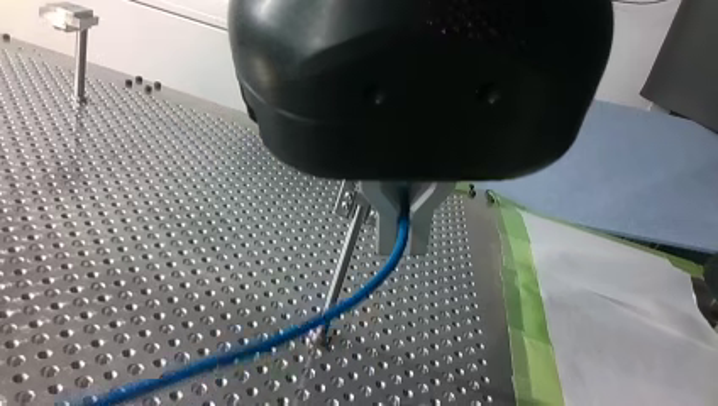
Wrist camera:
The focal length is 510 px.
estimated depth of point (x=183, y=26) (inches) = 48
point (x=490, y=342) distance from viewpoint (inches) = 17
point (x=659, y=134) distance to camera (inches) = 43
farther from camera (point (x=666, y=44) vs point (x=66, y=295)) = point (x=666, y=44)
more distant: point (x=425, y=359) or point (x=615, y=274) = point (x=615, y=274)
